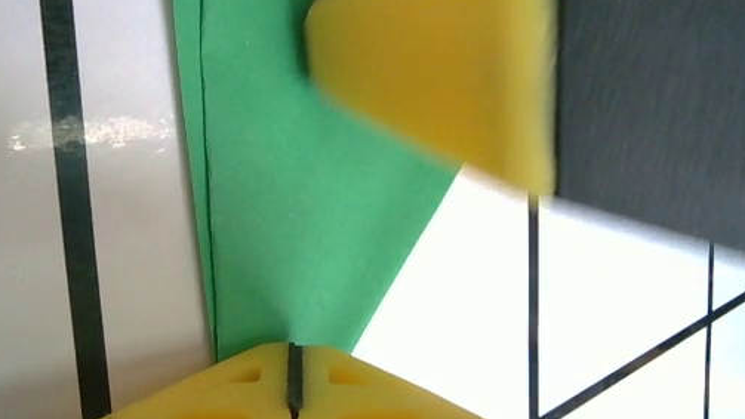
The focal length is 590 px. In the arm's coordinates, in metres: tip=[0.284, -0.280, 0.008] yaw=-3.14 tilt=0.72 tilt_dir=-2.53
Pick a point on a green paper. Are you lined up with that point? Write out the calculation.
Green paper: pixel (323, 203)
Where the gripper would land if lowered straight down: (284, 370)
Error right in the image ~ 0.006 m
Error up in the image ~ 0.027 m
Image right, in the arm's axes = (cos(yaw), sin(yaw)) = (cos(-3.14), sin(-3.14)) = (-1.000, -0.002)
Image up, in the arm's axes = (-sin(yaw), cos(yaw)) = (0.002, -1.000)
Move = error right * image right + error up * image up = 0.006 * (-1.000, -0.002) + 0.027 * (0.002, -1.000) = (-0.006, -0.027) m
Goal = tip + move = (0.284, -0.280) + (-0.006, -0.027) = (0.278, -0.307) m
Distance to move = sqrt((-0.006)**2 + (-0.027)**2) = 0.028 m
Lined up (within 0.02 m)? 0.028 >= 0.02, so no
